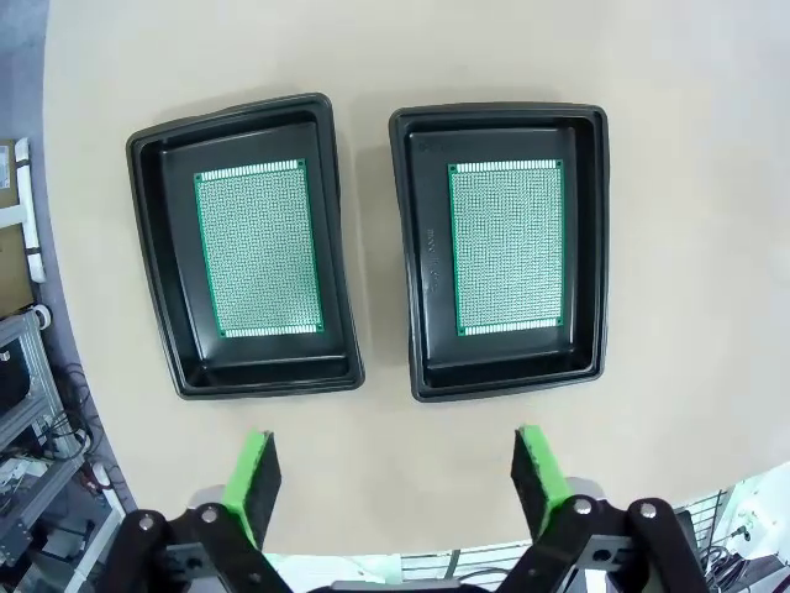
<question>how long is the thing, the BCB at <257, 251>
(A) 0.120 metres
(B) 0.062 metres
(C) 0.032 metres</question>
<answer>A</answer>
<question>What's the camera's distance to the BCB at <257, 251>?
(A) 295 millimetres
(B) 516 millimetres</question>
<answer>A</answer>
